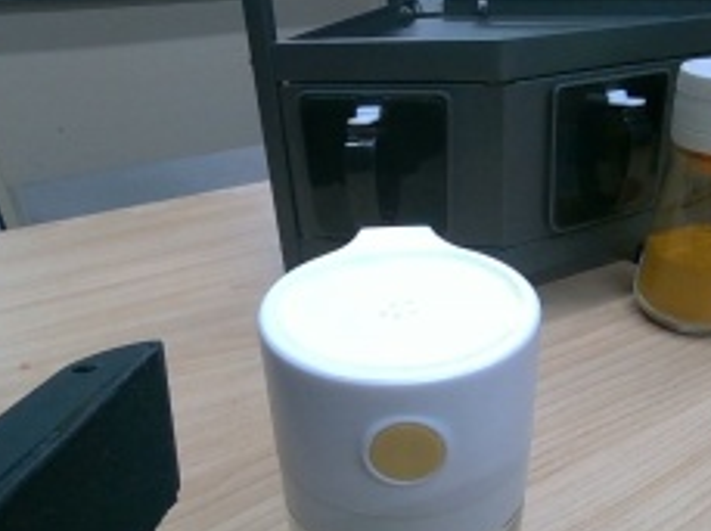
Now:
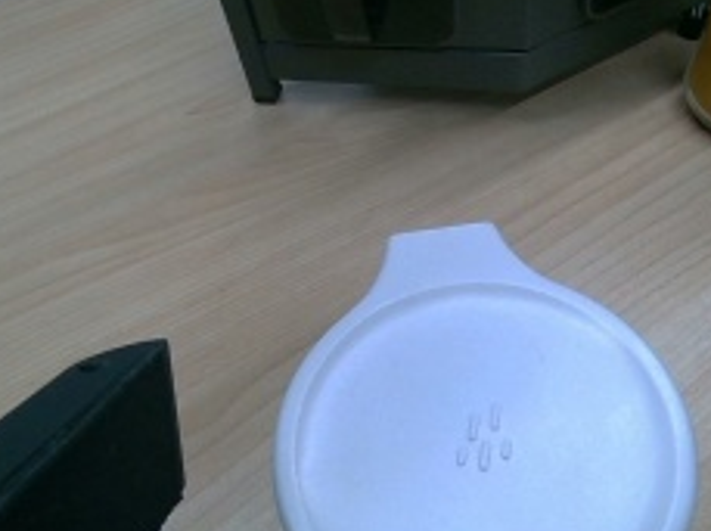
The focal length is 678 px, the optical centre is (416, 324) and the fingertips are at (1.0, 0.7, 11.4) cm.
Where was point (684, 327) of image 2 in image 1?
[627, 452]
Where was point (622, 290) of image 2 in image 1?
[576, 424]
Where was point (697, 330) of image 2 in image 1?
[639, 455]
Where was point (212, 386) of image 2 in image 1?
[211, 466]
